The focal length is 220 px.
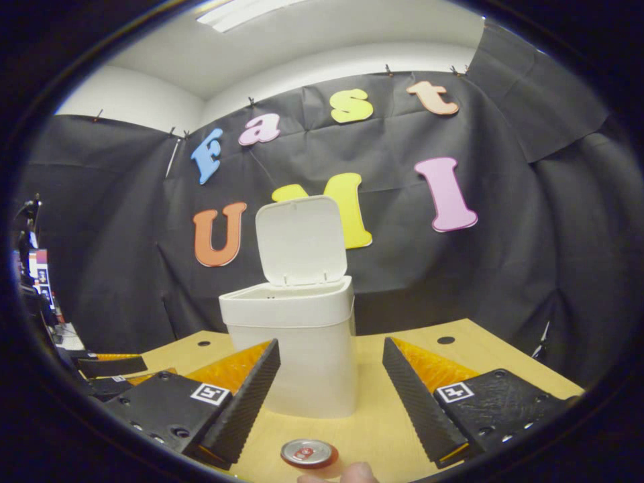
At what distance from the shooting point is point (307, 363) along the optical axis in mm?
255

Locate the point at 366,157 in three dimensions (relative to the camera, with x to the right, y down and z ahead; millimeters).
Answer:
(166, -365, 744)

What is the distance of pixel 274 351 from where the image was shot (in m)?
0.131

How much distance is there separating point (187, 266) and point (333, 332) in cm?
95.1

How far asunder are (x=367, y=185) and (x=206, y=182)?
2.652 feet

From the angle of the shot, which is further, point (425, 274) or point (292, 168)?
point (292, 168)

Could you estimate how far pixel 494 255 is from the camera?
0.549 m

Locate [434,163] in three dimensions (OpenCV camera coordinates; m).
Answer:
(0.388, -0.316, 0.627)

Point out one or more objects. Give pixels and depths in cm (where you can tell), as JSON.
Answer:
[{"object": "bin", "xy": [302, 355], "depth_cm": 25.6}, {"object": "pop can", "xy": [310, 453]}]

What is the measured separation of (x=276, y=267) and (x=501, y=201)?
29.89 inches

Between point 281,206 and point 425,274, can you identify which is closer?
point 281,206

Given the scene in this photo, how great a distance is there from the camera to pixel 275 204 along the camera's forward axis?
1.516 ft

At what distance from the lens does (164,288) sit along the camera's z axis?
35.64 inches

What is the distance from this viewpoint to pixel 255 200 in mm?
856

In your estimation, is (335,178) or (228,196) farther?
(228,196)

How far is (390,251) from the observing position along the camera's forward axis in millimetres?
672

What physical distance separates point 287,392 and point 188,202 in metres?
1.116

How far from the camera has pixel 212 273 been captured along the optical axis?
871 millimetres
